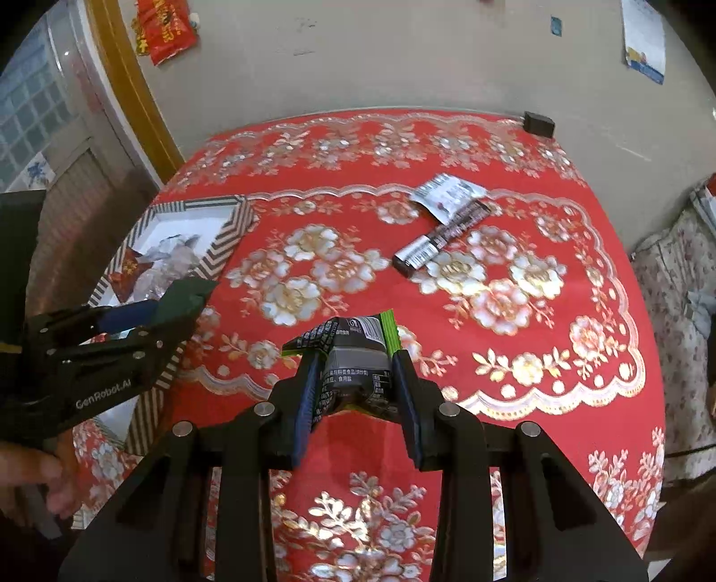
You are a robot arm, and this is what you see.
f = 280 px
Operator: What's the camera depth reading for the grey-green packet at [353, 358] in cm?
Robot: 10.9 cm
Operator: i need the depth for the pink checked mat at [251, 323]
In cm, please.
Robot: No pink checked mat visible
